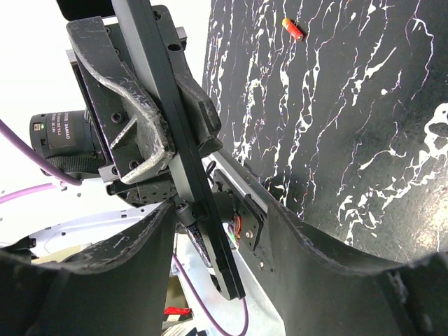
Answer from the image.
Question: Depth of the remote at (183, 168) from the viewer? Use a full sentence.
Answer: The remote at (183, 168) sits 0.115 m from the camera.

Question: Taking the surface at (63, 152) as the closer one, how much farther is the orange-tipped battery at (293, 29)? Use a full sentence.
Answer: The orange-tipped battery at (293, 29) is farther from the camera than the surface at (63, 152) by 0.122 m.

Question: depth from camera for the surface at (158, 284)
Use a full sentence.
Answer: The surface at (158, 284) is at a depth of 0.104 m.

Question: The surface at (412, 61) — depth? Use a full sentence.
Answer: The camera's distance to the surface at (412, 61) comes out to 0.233 m.

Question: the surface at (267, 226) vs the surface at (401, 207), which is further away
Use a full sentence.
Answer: Of the pair the surface at (267, 226) and the surface at (401, 207), the one farther out is the surface at (267, 226).

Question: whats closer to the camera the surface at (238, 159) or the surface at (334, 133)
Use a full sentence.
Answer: Looking at the surface at (238, 159) and the surface at (334, 133), the camera sits closer to the surface at (334, 133).

